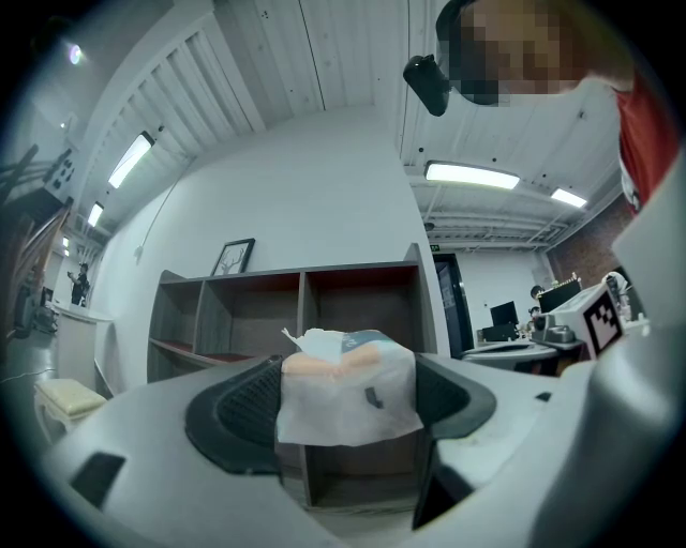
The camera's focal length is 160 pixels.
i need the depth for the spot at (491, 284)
The spot at (491, 284) sits about 267 centimetres away.
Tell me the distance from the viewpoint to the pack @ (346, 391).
7 centimetres, roughly.
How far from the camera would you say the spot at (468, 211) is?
Somewhere near 210 centimetres.
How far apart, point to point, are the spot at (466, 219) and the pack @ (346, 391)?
The distance is about 299 centimetres.
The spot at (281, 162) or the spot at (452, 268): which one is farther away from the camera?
The spot at (452, 268) sits farther back.
